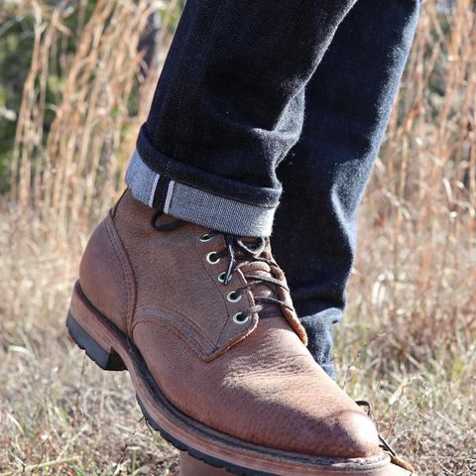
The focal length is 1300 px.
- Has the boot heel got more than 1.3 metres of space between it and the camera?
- No
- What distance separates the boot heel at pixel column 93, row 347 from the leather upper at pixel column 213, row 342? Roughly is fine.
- Approx. 0.13 metres
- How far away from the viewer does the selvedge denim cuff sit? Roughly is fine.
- Approx. 0.94 metres
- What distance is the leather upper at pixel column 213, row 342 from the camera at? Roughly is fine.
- Approx. 0.92 metres
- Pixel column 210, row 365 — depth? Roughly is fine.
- Approx. 0.92 metres
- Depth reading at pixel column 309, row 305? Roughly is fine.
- Approx. 1.04 metres
